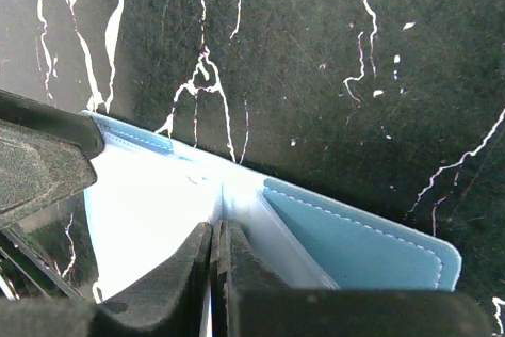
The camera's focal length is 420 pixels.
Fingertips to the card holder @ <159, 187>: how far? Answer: 2.8 centimetres
